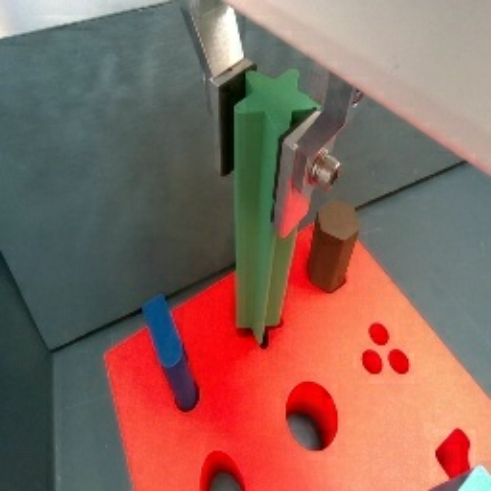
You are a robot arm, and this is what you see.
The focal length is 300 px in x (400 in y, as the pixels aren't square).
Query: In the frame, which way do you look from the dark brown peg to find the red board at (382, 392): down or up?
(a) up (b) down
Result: b
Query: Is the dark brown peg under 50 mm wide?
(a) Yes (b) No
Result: a
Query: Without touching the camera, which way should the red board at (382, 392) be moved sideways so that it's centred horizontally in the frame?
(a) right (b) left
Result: b
